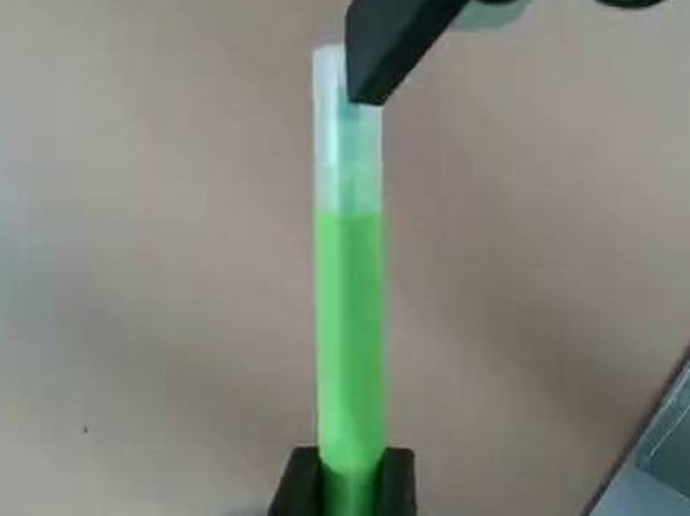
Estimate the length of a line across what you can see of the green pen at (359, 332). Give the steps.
True size ≈ 1.4 cm
Endpoints: (317, 332), (383, 332)
Apparent size = 383 - 317 = 66 px
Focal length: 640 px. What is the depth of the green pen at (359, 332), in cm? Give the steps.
Distance = focal length * true size / apparent size = 640 * 1.4 / 66 = 13.6 cm
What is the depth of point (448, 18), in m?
0.098
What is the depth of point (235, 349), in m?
0.415
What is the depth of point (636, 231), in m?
0.391
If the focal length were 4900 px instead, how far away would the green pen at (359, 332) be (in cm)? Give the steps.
Distance = focal length * true size / apparent size = 4900 * 1.4 / 66 = 103.9 cm
